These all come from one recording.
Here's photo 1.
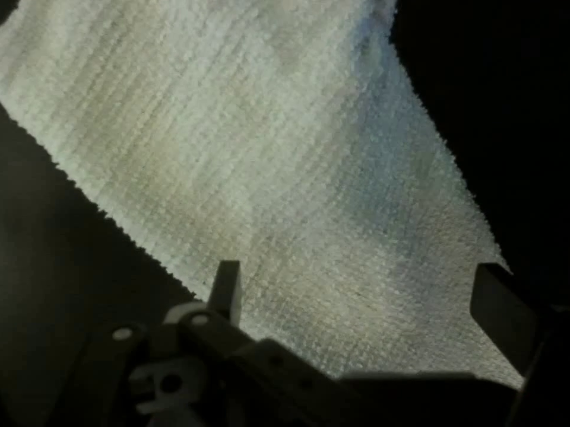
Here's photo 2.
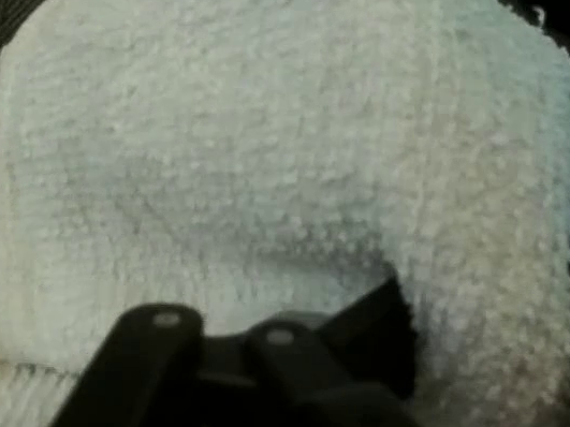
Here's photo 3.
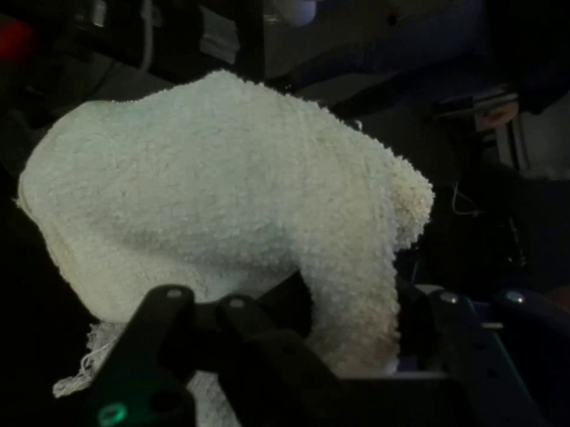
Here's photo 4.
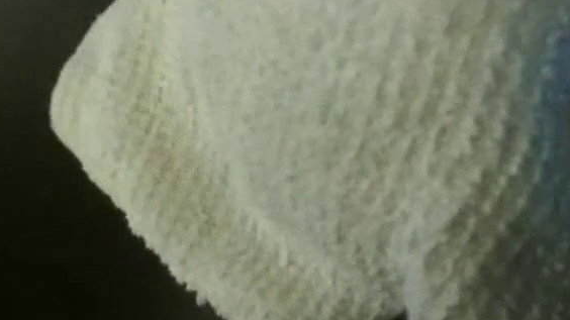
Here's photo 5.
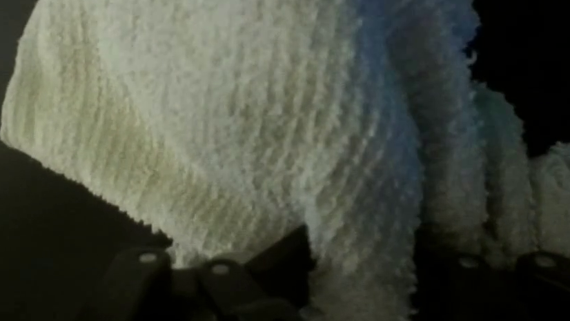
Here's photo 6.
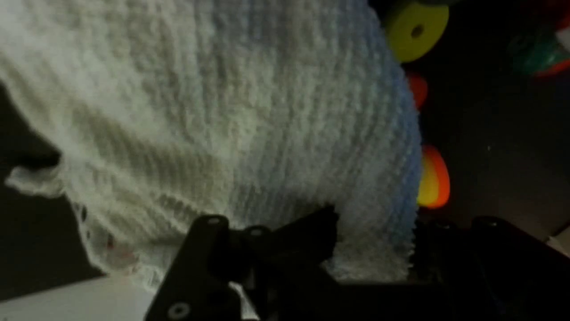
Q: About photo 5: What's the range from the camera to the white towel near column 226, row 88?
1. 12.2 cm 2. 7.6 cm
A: 1
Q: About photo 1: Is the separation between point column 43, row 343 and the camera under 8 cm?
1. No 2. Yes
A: 1
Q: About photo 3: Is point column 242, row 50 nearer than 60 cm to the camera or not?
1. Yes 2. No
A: 1
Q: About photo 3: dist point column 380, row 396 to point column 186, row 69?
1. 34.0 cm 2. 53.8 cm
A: 1
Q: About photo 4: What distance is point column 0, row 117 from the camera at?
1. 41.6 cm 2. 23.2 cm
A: 2
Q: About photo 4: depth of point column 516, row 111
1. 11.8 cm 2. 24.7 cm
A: 1
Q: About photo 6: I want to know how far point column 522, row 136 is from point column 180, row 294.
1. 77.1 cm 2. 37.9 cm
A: 2
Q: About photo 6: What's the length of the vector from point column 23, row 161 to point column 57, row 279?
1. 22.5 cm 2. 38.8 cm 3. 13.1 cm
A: 3
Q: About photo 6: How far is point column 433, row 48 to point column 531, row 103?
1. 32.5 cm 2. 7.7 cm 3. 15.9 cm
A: 3
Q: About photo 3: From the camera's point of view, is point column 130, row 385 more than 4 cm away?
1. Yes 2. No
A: 1
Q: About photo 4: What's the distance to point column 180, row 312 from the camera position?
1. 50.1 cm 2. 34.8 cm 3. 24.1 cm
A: 3
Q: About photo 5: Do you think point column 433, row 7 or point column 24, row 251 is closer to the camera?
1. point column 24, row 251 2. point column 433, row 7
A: 2
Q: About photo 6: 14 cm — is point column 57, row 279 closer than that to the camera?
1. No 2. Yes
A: 1
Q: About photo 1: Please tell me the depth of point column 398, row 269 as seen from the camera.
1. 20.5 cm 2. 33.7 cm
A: 1
